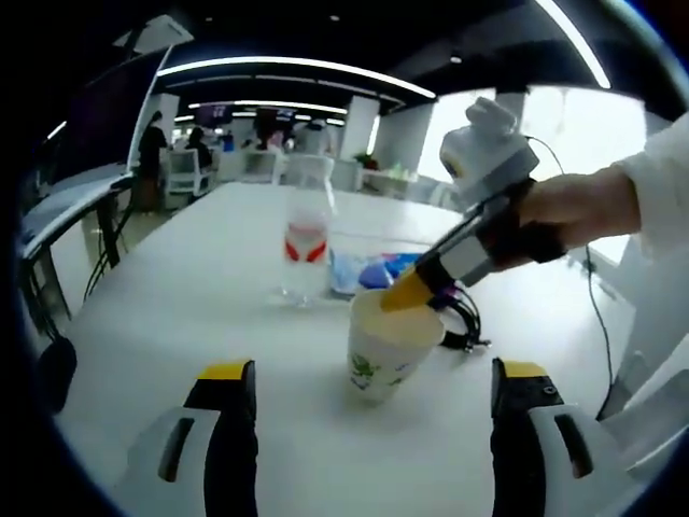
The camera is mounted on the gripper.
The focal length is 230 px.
1. From this vantage point, how far off is the paper cup at pixel (390, 343) (millimeters)? Roughly is fine.
about 137 mm
2. The surface at (244, 270) from the surface at (369, 106), distance (millimeters)? Roughly is fine.
about 6157 mm
3. I want to know how far the table at pixel (194, 291) is from the paper cup at pixel (390, 343). Give it in millimeters. Roughly is fine.
about 269 mm
4. From where this photo was taken, how far away is the table at pixel (194, 291) (millimeters)? Roughly is fine.
about 242 mm
